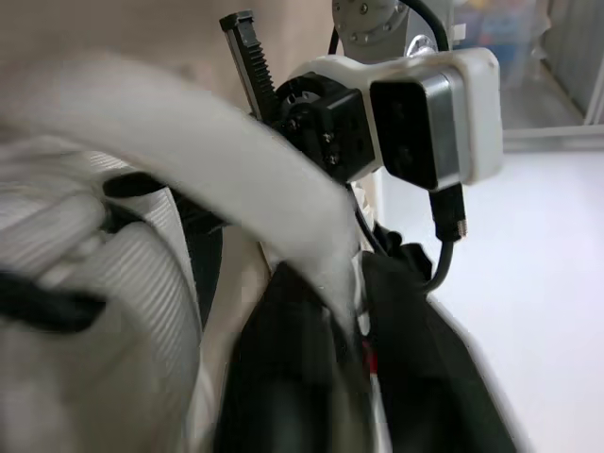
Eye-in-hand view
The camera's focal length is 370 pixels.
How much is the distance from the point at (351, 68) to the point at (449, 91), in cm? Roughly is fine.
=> Looks like 6 centimetres.
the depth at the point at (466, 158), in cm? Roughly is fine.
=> Somewhere near 13 centimetres.
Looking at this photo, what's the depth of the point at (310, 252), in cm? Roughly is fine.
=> It's about 7 centimetres away.
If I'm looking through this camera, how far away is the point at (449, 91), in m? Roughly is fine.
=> The point at (449, 91) sits about 0.11 metres away.
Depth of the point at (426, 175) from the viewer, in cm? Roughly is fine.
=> Around 13 centimetres.
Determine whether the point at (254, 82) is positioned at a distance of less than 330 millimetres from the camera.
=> Yes.
